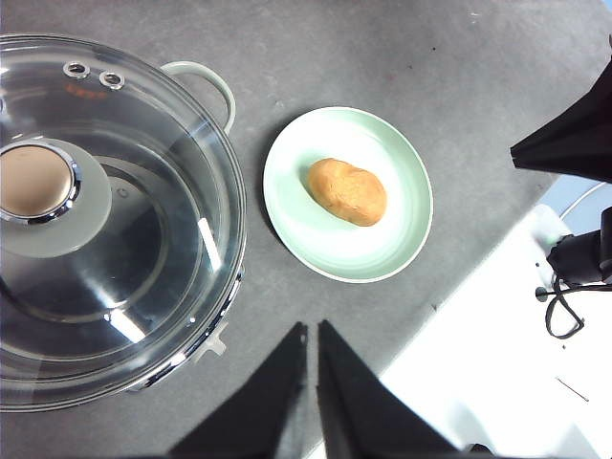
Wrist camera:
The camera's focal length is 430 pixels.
In this picture, how far from the camera is the spot at (x=109, y=255)? Answer: 368 mm.
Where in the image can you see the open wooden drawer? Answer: No open wooden drawer in this image.
the spot at (x=50, y=414) further from lens than the spot at (x=33, y=19) Answer: No.
The counter @ (x=383, y=57) — depth? Answer: 573 mm.
